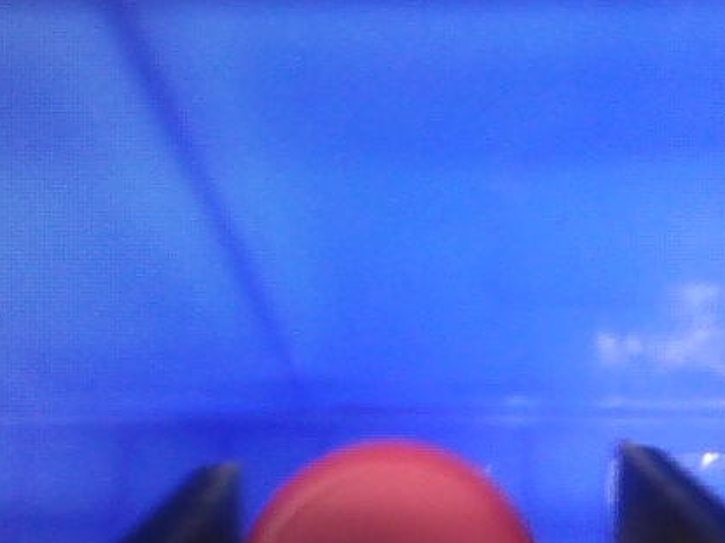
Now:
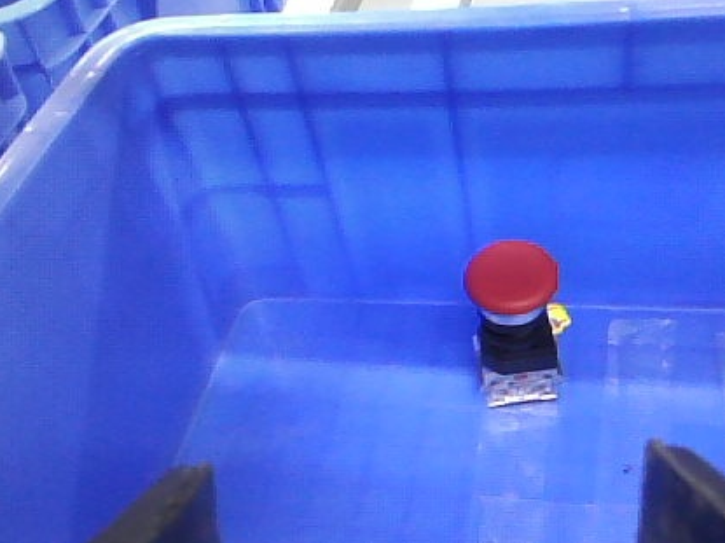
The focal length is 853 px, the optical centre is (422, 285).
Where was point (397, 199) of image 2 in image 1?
[35, 254]
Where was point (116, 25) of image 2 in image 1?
out of view
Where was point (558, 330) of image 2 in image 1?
out of view
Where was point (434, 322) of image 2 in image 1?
hidden
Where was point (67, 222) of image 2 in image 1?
out of view
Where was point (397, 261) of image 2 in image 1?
[88, 361]
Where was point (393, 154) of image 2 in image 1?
out of view
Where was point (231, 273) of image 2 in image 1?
out of view
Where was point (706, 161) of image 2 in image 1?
out of view
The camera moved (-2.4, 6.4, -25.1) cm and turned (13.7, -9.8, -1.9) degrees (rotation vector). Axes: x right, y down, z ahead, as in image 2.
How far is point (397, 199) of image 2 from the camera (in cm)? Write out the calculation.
Same point in image 1: (35, 254)
Lens distortion: small
With the camera's turn undone = (35, 254) rotated by (-13.7, 9.8, 1.9) degrees = (193, 446)
Disparity in y = 446 - 199 = 247 px
Pixels from centre = 446 - 285 = 161 px
Depth = (focal length × move down - pixels from centre × move ahead) / disparity = (853 × 6.4 - 161 × (-25.1)) / 247 = (5459.2 - (-4041.1)) / 247 = 9500.3 / 247 = 38.5 cm
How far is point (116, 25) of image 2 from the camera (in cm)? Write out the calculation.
Same point in image 1: out of view, so can't triangulate
Depth ≈ 44.2 cm
